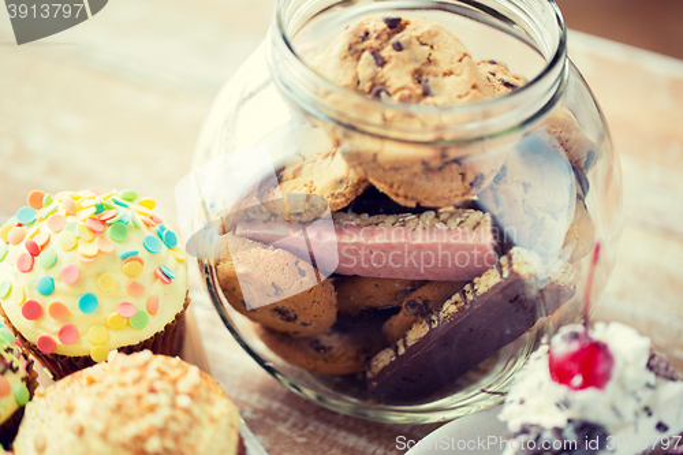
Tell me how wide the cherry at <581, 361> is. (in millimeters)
20

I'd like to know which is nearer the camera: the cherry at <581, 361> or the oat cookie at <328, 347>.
cherry

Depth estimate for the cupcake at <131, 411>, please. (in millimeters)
292

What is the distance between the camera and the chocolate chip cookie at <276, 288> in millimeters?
335

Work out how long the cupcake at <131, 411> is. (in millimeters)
73

